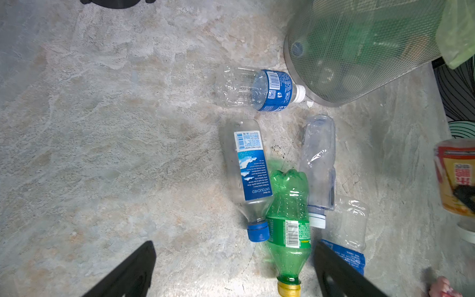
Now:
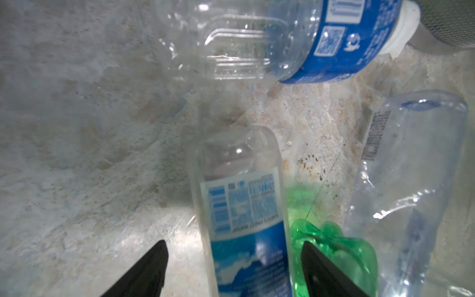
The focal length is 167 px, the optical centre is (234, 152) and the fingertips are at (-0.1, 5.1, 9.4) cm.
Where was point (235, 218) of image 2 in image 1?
[246, 144]
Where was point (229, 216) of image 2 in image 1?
[244, 143]
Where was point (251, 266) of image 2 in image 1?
[252, 161]
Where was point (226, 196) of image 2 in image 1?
[242, 136]
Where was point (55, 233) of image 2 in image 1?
[165, 165]
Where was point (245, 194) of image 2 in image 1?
[248, 136]
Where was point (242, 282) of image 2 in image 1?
[249, 167]
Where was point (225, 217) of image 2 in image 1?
[242, 143]
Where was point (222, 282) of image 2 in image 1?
[242, 167]
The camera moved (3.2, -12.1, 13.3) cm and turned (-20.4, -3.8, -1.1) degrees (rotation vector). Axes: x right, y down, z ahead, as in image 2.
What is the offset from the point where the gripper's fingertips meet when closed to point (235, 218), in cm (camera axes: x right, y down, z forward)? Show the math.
In image 1: (246, 144)
Lens distortion: small
Without the rotation = (246, 144) rotated by (20.4, 3.8, 1.1) degrees = (260, 81)
Disparity in y = 81 − 218 = -137 px
Pixels from centre = 81 − 152 = -71 px
Depth = (focal length × move down − pixels from centre × move ahead) ÷ disparity = (167 × (-12.1) − (-71) × 13.3) ÷ (-137) = (-2020.7 − (-944.3)) ÷ (-137) = -1076.4 ÷ (-137) = 7.9 cm
Right of the camera ≈ 0.0 cm
Down from the camera ≈ 2.9 cm
From the fingertips = (right, down, depth) − fingertips = (0.0, 2.9, 7.9) − (-0.1, 5.1, 9.4) = (0.1, -2.2, -1.5) cm
Between the fingers? no
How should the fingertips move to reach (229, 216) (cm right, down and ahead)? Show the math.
In image 1: (244, 143)
Lens distortion: small
Without the rotation = (244, 143) rotated by (20.4, 3.8, 1.1) degrees = (257, 79)
Disparity in y = 79 − 216 = -137 px
Pixels from centre = 79 − 152 = -73 px
Depth = (focal length × move down − pixels from centre × move ahead) ÷ disparity = (167 × (-12.1) − (-73) × 13.3) ÷ (-137) = (-2020.7 − (-970.9)) ÷ (-137) = -1049.8 ÷ (-137) = 7.7 cm
Right of the camera ≈ -0.2 cm
Down from the camera ≈ 2.7 cm
From the fingertips = (right, down, depth) − fingertips = (-0.2, 2.7, 7.7) − (-0.1, 5.1, 9.4) = (-0.1, -2.4, -1.7) cm
Between the fingers? no
